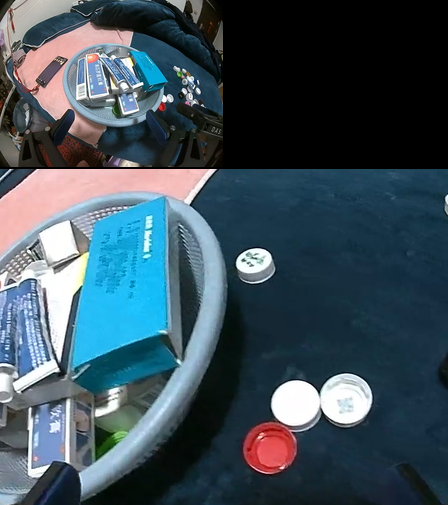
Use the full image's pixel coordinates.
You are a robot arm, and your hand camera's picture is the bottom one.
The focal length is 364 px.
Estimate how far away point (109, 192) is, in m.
0.44
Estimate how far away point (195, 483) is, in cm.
21.8
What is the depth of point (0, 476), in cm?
21.6
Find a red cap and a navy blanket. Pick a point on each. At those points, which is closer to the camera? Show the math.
Red cap: pixel (270, 447), depth ≈ 21.3 cm
Navy blanket: pixel (349, 172), depth ≈ 32.2 cm
Compare the depths: 21.3 < 32.2
Answer: red cap
